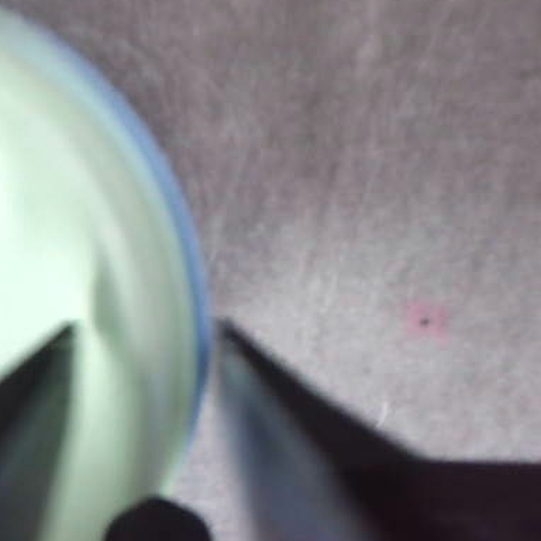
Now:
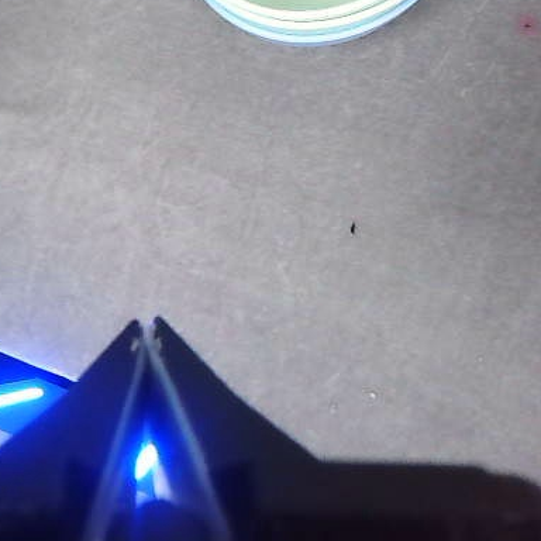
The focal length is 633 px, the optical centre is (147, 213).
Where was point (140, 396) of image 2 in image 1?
on the gripper
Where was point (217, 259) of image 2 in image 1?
out of view
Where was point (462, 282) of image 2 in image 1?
out of view
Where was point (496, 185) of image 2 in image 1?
out of view
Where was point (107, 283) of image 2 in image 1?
out of view
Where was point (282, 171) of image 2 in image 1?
out of view
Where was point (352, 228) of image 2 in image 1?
out of view
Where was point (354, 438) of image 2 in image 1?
out of view
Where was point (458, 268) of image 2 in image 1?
out of view
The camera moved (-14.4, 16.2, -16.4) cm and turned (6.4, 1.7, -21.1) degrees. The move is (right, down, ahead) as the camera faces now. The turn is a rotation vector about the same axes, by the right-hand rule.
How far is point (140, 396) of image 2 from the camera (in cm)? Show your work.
In image 1: it moves with the camera, so can't triangulate
Depth by eye ≈ 11.0 cm
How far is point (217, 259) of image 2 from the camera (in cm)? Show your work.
In image 1: out of view, so can't triangulate
Depth by eye ≈ 35.4 cm
